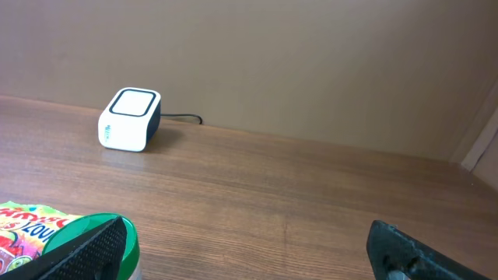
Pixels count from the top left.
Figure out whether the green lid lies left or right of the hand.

Left.

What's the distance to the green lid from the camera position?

Around 208 millimeters.

